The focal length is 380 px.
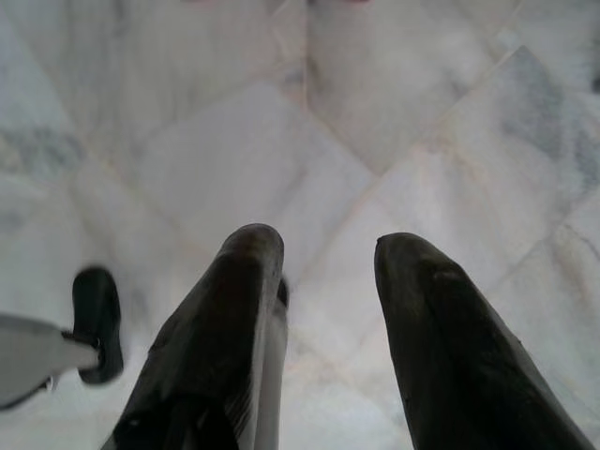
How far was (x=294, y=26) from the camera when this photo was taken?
626mm

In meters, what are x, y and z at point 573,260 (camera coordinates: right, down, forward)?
(0.480, 0.067, 0.655)

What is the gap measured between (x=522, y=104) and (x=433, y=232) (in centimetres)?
26.7

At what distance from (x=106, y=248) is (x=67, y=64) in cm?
31.2

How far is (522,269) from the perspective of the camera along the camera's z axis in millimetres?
652

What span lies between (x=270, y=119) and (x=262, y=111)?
1.9 cm

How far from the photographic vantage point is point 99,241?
62.9cm

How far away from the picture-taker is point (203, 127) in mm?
628

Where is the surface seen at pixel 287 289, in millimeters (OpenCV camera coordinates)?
(-19, 114, 638)

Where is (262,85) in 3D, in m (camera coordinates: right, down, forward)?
(-0.059, -0.226, 0.628)

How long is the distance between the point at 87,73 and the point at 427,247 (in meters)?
0.70

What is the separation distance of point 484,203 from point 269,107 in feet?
1.31

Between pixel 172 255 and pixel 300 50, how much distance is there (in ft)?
1.33

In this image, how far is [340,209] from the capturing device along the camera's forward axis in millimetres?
637

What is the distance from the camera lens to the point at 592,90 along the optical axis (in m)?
0.65

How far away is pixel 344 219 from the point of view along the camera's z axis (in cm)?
63.7

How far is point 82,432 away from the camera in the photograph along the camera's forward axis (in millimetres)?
638

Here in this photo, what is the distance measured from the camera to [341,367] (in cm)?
64.4
